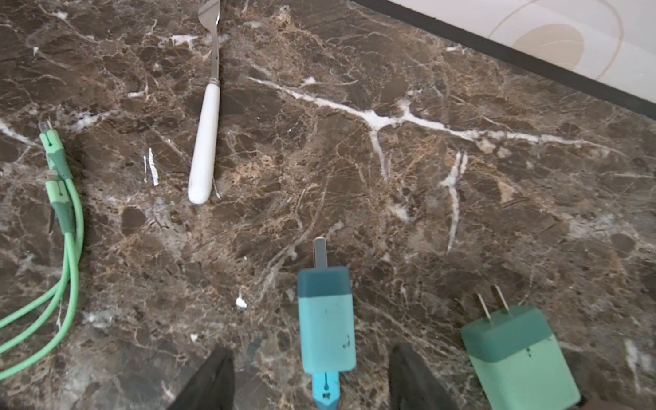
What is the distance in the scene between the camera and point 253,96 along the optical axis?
0.216 m

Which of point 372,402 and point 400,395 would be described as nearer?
point 400,395

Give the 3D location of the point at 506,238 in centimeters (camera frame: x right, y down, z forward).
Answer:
(12.1, 2.0, 21.1)

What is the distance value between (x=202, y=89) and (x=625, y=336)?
0.323 metres

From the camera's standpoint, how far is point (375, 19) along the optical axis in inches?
9.74

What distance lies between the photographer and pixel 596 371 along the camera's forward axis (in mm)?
195

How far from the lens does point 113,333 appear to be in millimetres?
169

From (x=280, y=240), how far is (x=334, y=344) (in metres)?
0.072

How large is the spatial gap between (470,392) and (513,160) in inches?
5.93

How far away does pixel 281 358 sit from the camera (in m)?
0.177

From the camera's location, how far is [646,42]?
0.812 ft

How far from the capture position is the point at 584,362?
196 millimetres

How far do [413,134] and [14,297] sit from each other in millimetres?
272

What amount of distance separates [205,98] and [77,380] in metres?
0.174

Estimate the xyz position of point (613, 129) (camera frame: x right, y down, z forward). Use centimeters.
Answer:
(22.3, -5.6, 24.5)

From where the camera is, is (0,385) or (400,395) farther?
(0,385)

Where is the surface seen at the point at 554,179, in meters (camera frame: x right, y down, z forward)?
(0.165, -0.018, 0.227)

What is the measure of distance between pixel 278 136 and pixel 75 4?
0.636ft

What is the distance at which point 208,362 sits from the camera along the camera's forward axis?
8.4 centimetres

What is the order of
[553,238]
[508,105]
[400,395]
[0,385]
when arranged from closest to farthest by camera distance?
[400,395]
[0,385]
[553,238]
[508,105]

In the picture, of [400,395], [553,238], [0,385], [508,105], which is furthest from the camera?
[508,105]

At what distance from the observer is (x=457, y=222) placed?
0.689 ft

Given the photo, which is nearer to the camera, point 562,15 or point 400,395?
point 400,395
